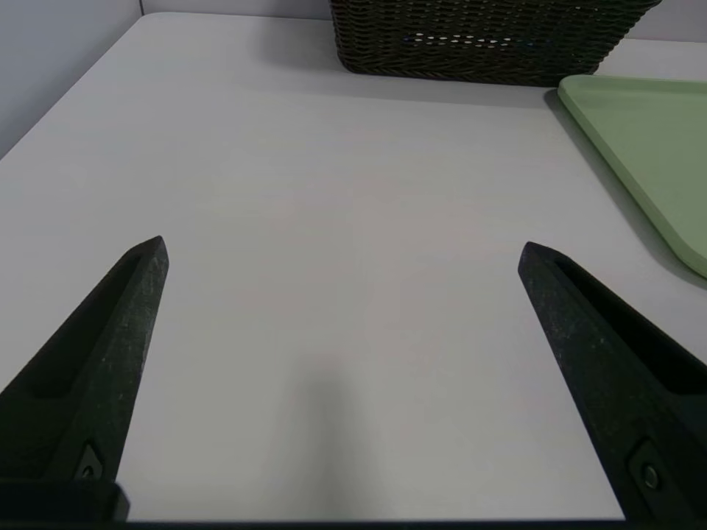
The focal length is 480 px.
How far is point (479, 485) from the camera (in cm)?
17.3
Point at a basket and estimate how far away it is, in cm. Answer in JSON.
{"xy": [484, 41], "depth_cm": 40.2}
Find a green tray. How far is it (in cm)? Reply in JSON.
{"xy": [683, 135], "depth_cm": 37.1}
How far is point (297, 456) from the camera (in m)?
0.179
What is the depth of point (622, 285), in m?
0.251
